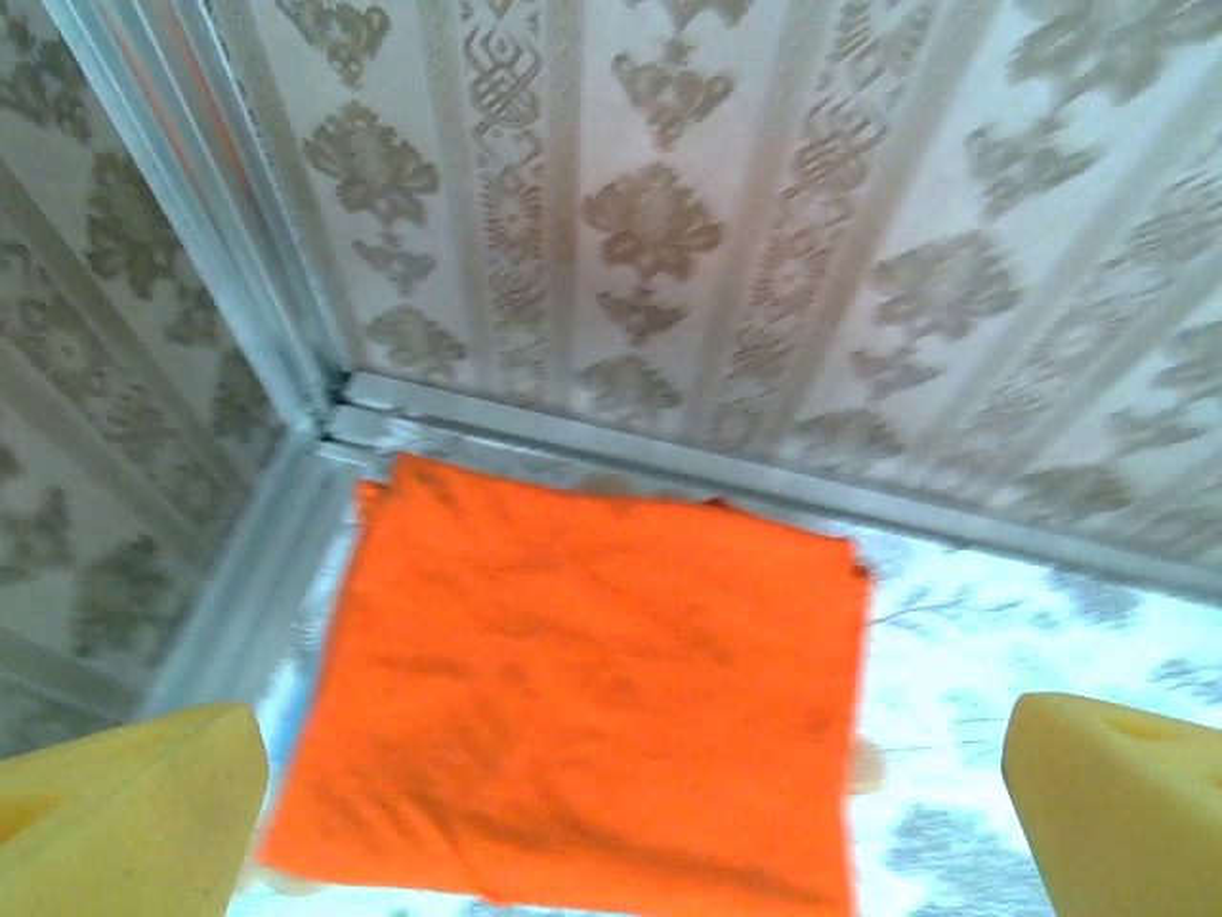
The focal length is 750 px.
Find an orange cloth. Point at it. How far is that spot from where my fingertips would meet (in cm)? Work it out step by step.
Where the fingertips would meet: at (631, 732), depth ≈ 9.4 cm
Orange cloth: at (587, 698), depth ≈ 36.0 cm
Forward = object depth - fingertip depth = 36.0 - 9.4 = 26.6 cm
Right of the fingertips ≈ -1.7 cm
Down from the fingertips ≈ 8.1 cm
Straight-line distance = √(forward² + right² + down²) = √(26.6² + (-1.7)² + 8.1²) = 27.9 cm
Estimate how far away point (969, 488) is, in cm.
47.7
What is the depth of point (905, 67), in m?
0.268
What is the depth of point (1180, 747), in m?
0.073
